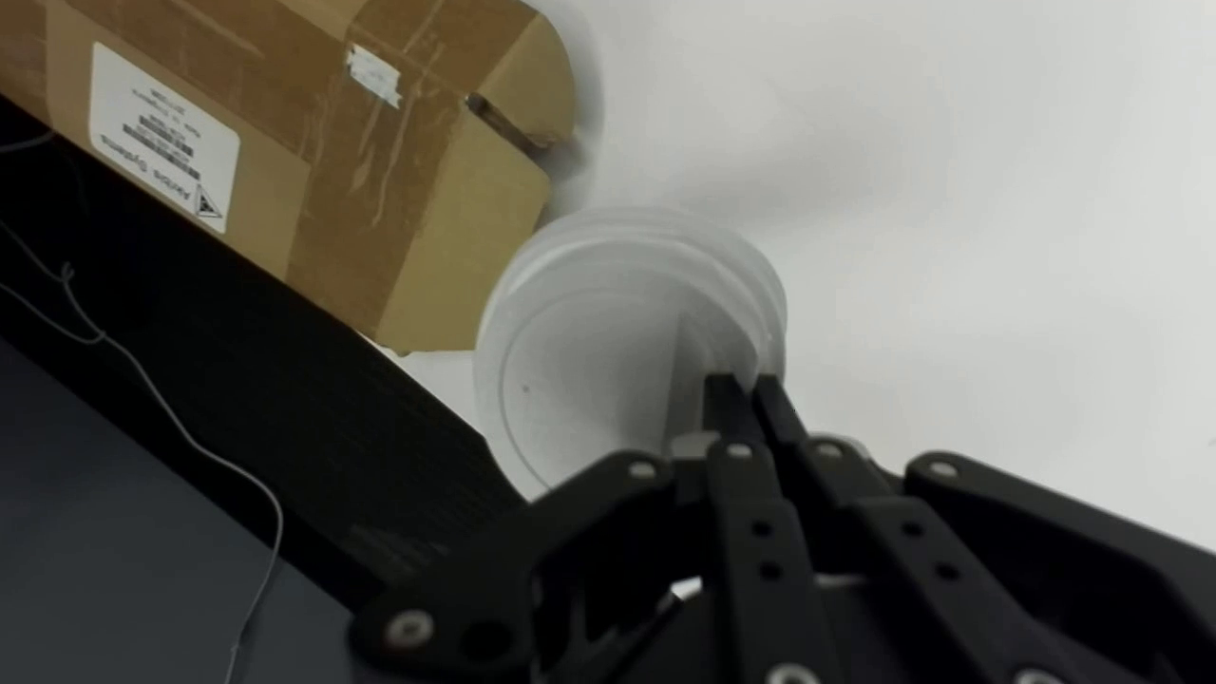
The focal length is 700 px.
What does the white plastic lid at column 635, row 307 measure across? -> 82 mm.
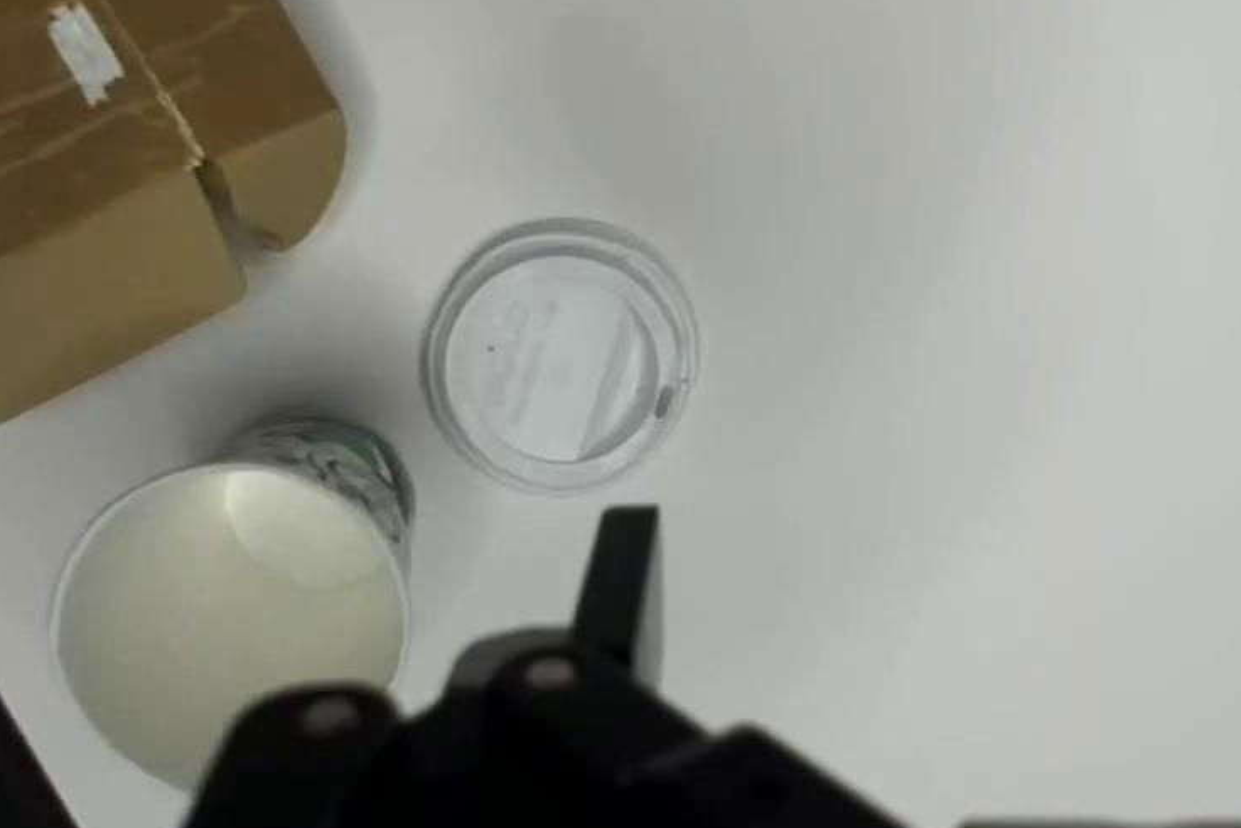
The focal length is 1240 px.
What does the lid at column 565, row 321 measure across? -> 87 mm.
